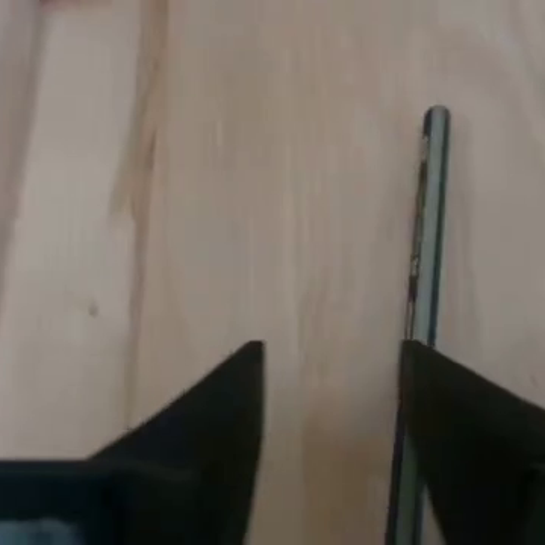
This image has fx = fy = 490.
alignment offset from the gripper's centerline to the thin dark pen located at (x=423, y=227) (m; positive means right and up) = (0.03, 0.02)
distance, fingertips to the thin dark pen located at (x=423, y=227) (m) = 0.05
